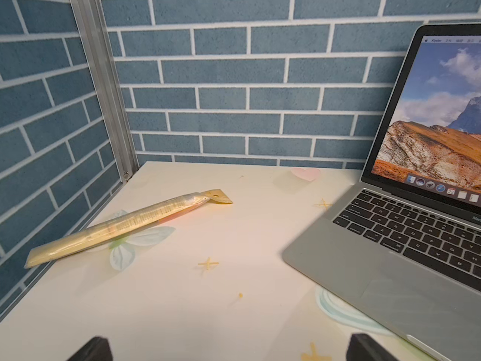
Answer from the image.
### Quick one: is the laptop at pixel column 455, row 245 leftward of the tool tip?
No.

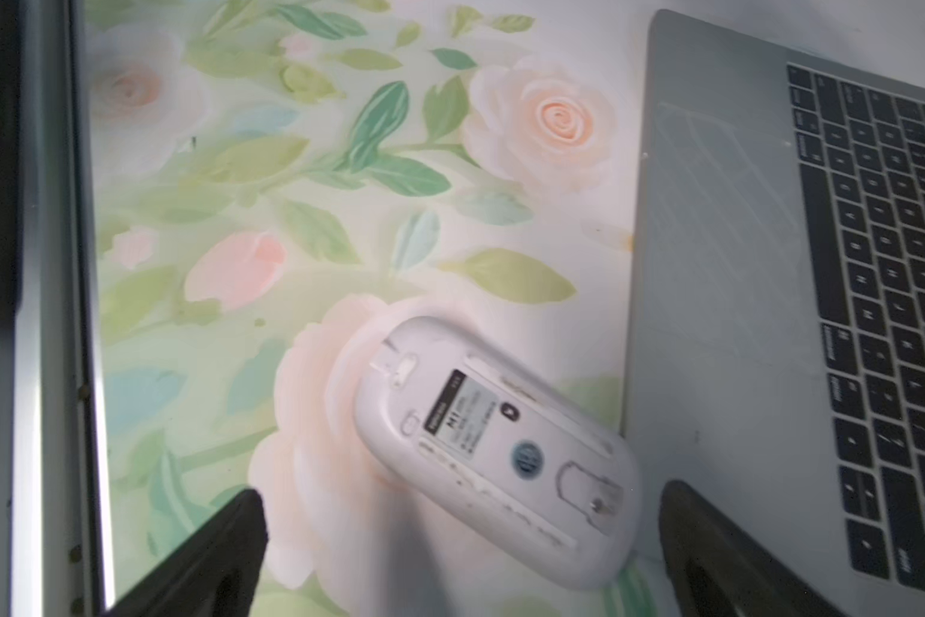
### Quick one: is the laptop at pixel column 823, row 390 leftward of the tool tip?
No.

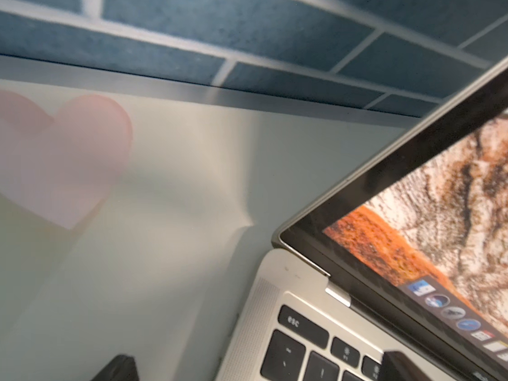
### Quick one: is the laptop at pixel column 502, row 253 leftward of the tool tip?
No.

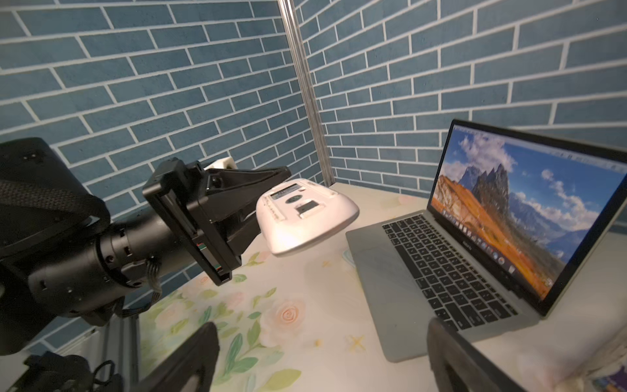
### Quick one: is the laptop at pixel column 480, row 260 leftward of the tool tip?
No.

